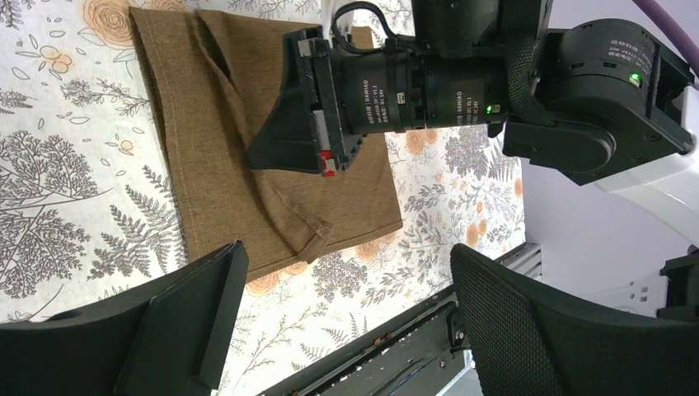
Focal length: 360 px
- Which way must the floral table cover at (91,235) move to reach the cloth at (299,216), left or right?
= right
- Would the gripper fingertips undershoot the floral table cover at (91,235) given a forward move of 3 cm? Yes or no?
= Yes.
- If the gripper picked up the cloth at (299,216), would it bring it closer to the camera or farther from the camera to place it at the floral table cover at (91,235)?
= closer
